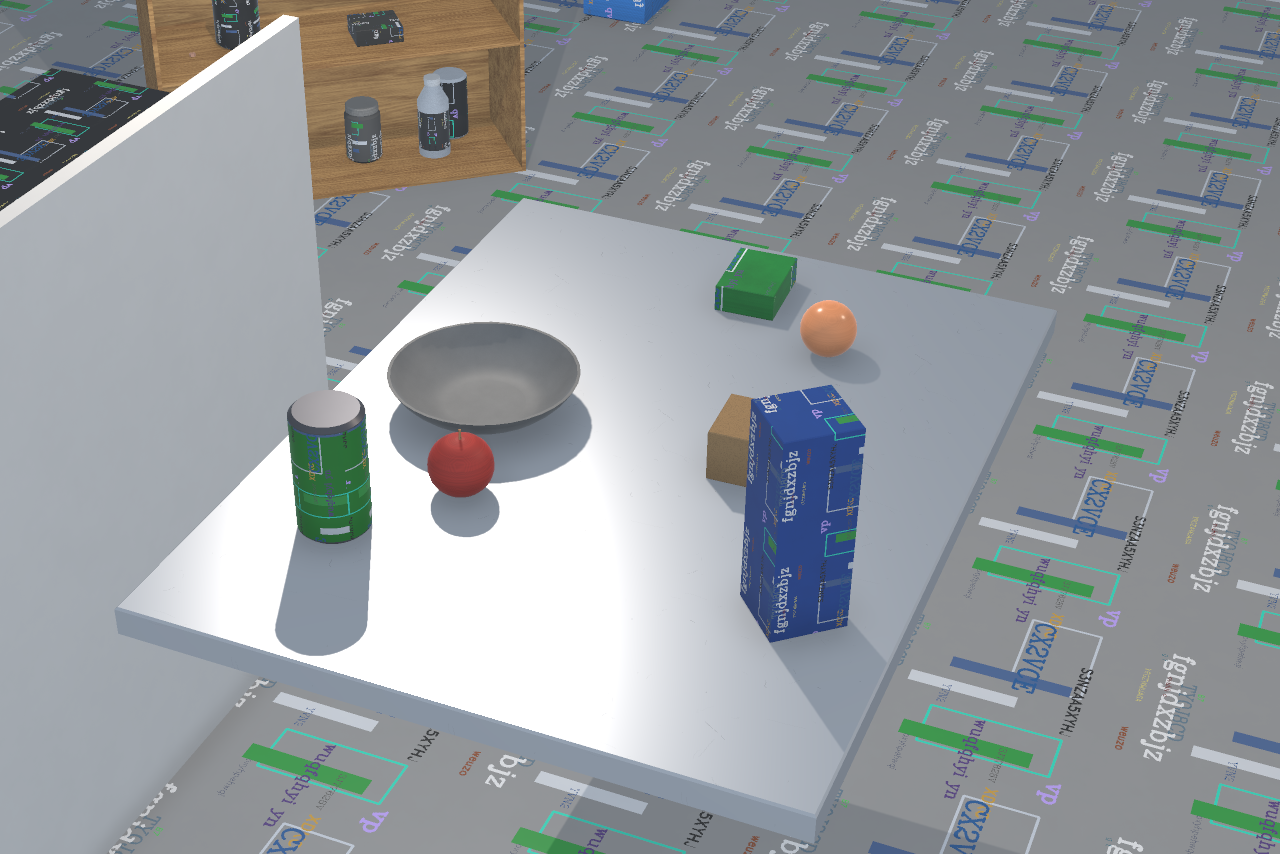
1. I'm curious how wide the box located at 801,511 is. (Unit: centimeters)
I'd estimate 9 cm.
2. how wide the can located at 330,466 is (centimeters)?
Just about 6 cm.
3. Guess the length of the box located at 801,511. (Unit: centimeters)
around 21 cm
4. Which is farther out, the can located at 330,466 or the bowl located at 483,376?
I think the bowl.
